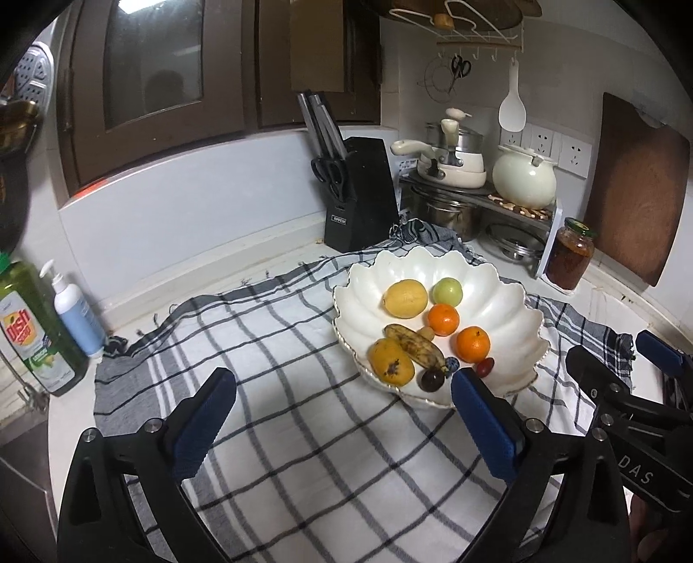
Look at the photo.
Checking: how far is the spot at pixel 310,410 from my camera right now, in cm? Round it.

28 centimetres

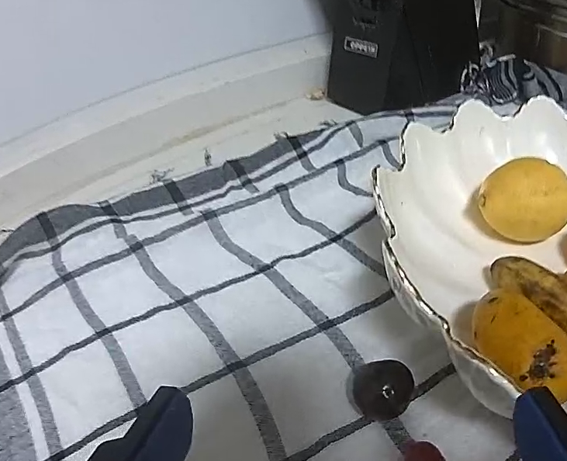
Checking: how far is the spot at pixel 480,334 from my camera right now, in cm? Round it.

19 centimetres

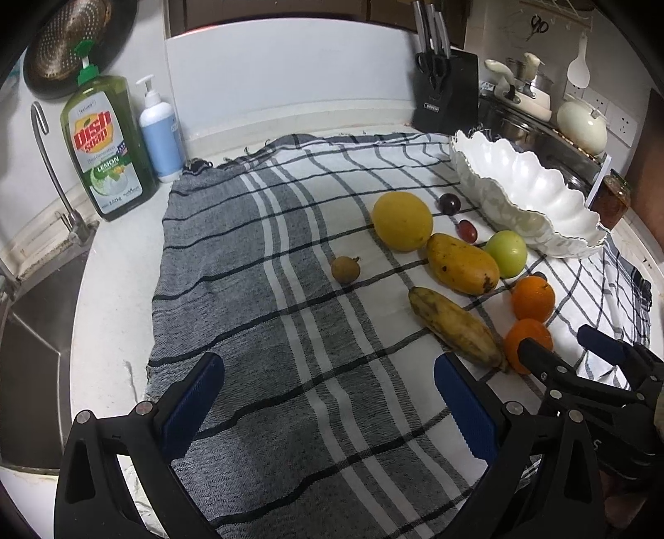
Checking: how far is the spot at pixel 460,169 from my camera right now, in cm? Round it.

26 centimetres

